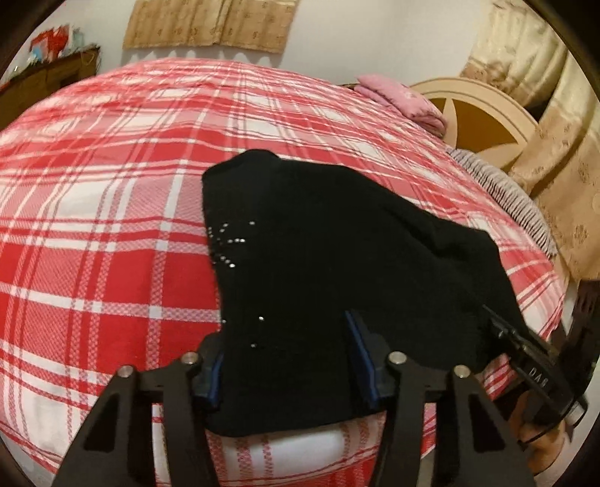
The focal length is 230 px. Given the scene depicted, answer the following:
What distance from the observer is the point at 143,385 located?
0.061m

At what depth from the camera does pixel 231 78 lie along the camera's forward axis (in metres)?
0.450

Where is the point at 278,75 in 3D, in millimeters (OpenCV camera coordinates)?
(-52, -682, 679)

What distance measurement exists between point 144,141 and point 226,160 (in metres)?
0.093

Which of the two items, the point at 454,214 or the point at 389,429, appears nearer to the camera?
the point at 389,429

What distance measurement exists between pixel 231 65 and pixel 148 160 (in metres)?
0.867

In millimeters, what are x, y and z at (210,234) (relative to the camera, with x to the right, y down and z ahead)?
(-48, -12, 129)

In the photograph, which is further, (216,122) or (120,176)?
(216,122)

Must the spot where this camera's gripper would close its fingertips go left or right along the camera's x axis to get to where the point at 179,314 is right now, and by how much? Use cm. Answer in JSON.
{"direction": "left", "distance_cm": 5.5}

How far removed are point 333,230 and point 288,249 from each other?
36 millimetres

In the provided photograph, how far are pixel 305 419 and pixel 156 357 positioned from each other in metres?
0.074

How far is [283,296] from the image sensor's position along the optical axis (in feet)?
0.387

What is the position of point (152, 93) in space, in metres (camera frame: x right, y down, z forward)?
(-0.246, -0.284, 0.275)

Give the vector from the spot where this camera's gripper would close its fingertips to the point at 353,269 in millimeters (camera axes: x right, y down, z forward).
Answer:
(37, -26, 7)

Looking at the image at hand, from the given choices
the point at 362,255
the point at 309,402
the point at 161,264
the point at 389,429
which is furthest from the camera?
the point at 362,255

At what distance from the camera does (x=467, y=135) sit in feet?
2.678

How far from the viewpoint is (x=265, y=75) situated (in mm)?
599

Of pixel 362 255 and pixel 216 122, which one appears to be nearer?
pixel 362 255

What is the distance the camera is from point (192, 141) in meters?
0.189

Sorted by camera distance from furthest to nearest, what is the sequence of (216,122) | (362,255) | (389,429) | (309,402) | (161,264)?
(216,122)
(362,255)
(161,264)
(309,402)
(389,429)

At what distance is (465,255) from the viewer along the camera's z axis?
0.510 feet

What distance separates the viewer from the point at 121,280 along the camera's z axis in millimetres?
98

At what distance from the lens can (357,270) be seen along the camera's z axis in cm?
13.8

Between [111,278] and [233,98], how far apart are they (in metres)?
0.356

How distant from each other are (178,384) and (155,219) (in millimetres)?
100

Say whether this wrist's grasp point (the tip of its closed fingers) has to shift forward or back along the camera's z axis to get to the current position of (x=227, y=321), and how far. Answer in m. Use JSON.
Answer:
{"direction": "back", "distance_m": 0.027}

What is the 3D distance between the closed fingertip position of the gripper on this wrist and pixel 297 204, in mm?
73
